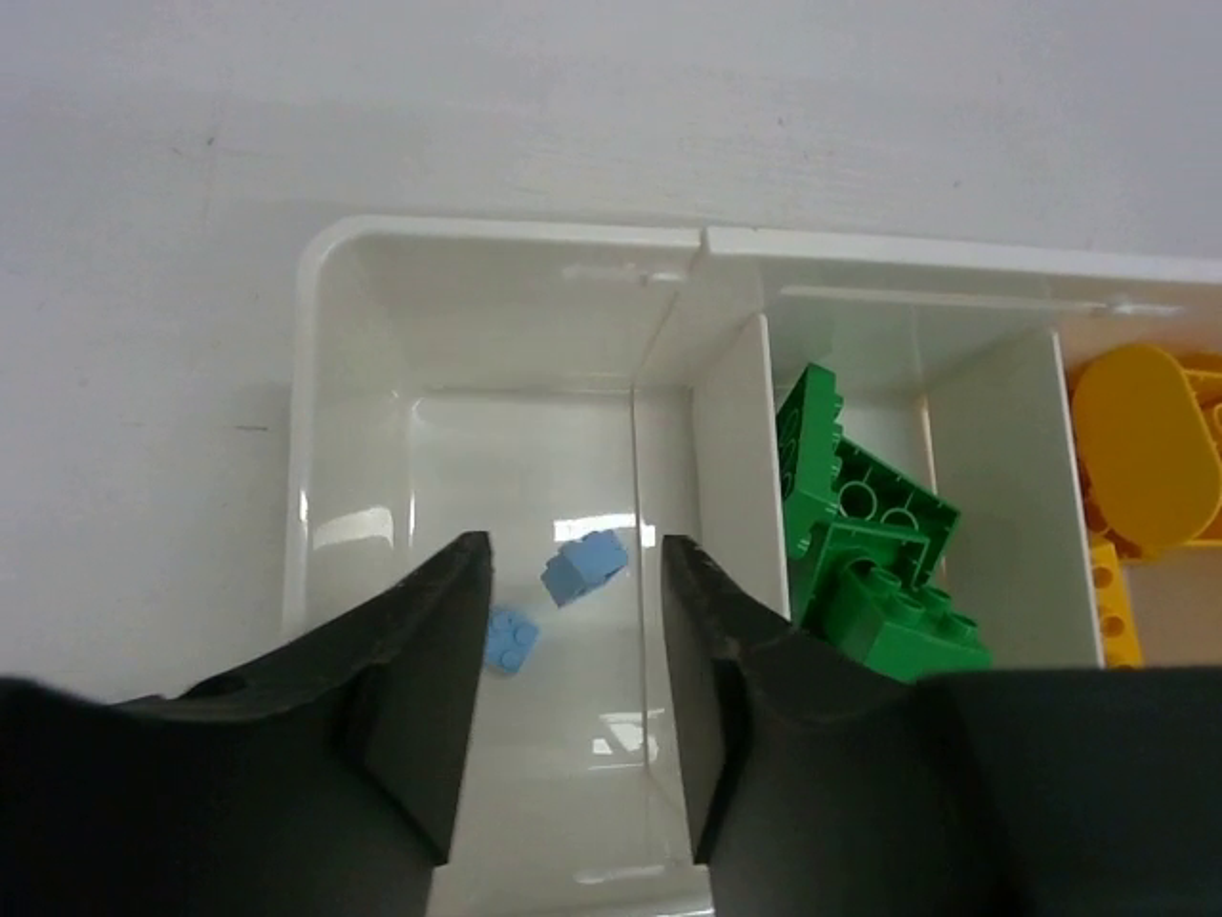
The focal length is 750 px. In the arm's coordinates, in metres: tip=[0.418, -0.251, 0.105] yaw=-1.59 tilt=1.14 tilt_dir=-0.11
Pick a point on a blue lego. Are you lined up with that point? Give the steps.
Blue lego: pixel (510, 631)
Where the gripper would land if lowered vertically: (547, 588)
Offset right in the image ~ -0.011 m
Offset up in the image ~ -0.014 m
Image right, in the arm's axes = (cos(yaw), sin(yaw)) = (cos(-1.59), sin(-1.59)) = (-0.019, -1.000)
Image up, in the arm's axes = (-sin(yaw), cos(yaw)) = (1.000, -0.019)
Move = offset right * image right + offset up * image up = -0.011 * (-0.019, -1.000) + (-0.014) * (1.000, -0.019) = (-0.014, 0.011) m
Goal = tip + move = (0.418, -0.251) + (-0.014, 0.011) = (0.404, -0.240) m
Length of the move = sqrt((-0.014)**2 + 0.011**2) = 0.018 m
Lined up (within 0.02 m)? 0.018 < 0.02, so yes
